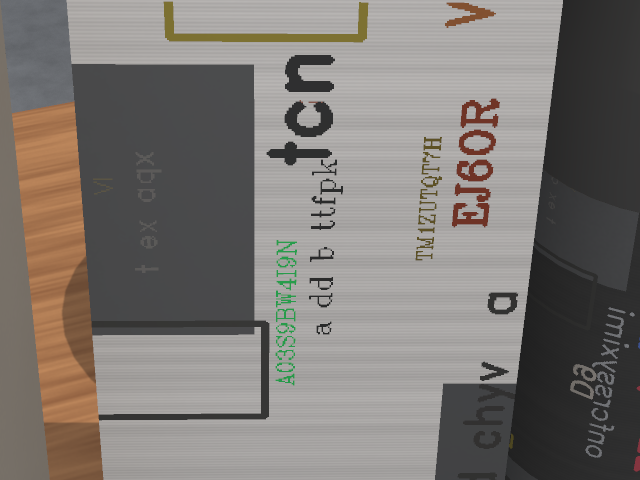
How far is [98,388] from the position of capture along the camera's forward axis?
269 mm

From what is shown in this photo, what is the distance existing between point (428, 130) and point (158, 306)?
0.05m

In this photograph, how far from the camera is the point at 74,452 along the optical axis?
39.0cm

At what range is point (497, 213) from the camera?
0.25 meters

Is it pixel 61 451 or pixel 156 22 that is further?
pixel 61 451

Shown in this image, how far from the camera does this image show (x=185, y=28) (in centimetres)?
23.0

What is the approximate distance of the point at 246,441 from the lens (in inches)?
10.89

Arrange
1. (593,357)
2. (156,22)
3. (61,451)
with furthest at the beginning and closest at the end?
(61,451)
(593,357)
(156,22)

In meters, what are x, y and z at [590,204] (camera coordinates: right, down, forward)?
(0.048, -0.006, 0.279)

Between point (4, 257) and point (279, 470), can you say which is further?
point (279, 470)

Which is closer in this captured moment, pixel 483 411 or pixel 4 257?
pixel 4 257

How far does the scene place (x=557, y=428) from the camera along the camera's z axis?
0.31 m

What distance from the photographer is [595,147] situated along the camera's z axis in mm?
273

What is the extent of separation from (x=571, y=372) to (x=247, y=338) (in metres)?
0.07

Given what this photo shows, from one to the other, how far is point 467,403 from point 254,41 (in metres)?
0.08

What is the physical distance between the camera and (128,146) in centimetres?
24.1

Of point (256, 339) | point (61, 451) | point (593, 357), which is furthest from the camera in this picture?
point (61, 451)

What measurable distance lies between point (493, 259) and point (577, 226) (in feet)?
0.11

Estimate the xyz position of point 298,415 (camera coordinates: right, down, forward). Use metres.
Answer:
(-0.004, 0.030, 0.274)

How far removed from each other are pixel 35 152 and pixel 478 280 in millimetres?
273

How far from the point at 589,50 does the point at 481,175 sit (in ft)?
0.12

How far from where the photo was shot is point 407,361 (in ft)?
0.88

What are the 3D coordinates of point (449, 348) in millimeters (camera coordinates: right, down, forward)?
(22, 18, 266)
